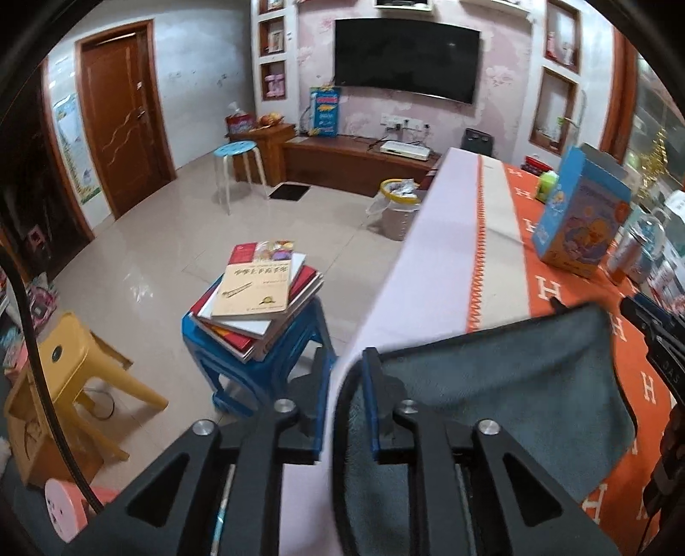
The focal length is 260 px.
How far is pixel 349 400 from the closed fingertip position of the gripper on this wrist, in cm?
6.6

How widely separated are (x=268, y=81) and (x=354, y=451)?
2705mm

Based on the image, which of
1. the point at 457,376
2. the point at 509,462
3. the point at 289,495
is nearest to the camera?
the point at 509,462

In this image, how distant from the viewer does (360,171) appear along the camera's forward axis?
1835mm

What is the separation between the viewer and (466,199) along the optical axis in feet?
1.391

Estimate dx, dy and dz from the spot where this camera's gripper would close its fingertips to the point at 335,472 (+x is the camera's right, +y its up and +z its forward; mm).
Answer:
(-3, -81, 7)

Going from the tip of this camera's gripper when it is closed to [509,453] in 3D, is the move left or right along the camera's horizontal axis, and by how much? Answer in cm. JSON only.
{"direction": "right", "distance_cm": 4.8}

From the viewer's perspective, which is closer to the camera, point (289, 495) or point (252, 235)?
point (289, 495)

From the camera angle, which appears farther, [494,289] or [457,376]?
[494,289]

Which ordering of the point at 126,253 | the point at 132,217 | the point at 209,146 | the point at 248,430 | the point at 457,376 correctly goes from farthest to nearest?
1. the point at 209,146
2. the point at 132,217
3. the point at 126,253
4. the point at 457,376
5. the point at 248,430

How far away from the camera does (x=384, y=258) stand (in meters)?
1.477

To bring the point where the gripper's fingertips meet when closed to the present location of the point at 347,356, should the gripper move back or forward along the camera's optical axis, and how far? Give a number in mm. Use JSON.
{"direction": "forward", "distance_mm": 88}

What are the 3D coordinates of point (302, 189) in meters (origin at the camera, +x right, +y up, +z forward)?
(-0.316, 0.826, 2.048)

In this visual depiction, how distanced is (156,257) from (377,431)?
76.45 inches

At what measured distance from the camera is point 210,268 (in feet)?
4.624

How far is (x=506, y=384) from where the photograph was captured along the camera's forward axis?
180mm

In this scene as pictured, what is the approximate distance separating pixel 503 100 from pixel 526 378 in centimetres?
206.2

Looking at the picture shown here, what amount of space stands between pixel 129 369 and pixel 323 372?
4.482 feet

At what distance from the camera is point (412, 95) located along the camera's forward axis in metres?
1.559

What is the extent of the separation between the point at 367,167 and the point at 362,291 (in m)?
1.033

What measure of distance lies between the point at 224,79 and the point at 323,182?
230.6 centimetres

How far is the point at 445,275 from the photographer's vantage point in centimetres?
28.5

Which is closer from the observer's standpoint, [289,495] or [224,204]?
[289,495]

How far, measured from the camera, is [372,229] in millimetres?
1675

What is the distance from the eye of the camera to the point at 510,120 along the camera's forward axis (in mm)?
1324

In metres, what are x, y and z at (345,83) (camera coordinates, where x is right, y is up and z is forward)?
(0.039, 1.662, 1.643)

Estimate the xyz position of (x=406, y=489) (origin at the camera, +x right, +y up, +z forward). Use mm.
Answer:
(42, -127, 129)
